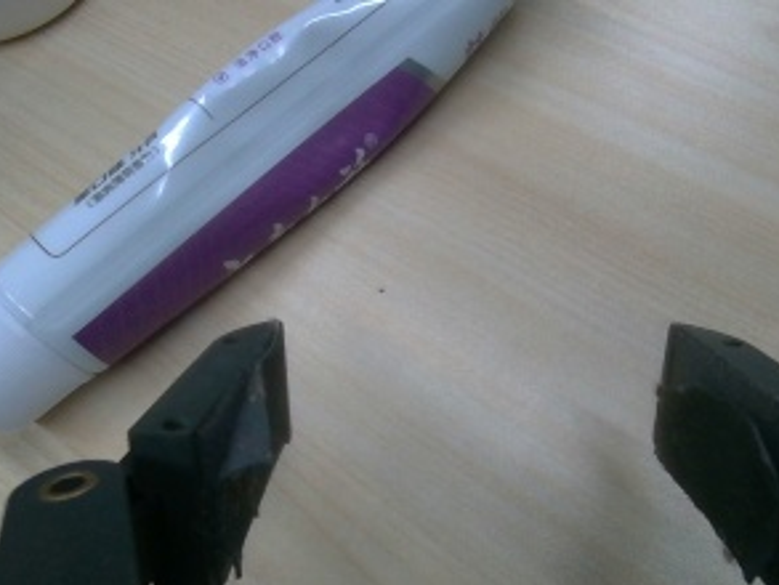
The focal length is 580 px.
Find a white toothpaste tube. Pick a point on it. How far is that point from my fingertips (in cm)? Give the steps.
Where the fingertips would meet: at (464, 352), depth: about 11.2 cm
White toothpaste tube: at (293, 118), depth: about 13.7 cm
Forward = object depth - fingertip depth = 13.7 - 11.2 = 2.5 cm
Right of the fingertips: about -3.9 cm
Down from the fingertips: about -5.4 cm
Distance = sqrt(forward^2 + right^2 + down^2) = sqrt(2.5^2 + (-3.9)^2 + (-5.4)^2) = 7.1 cm
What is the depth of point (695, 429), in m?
0.081
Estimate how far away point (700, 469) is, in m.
0.081
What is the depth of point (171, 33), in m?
0.187
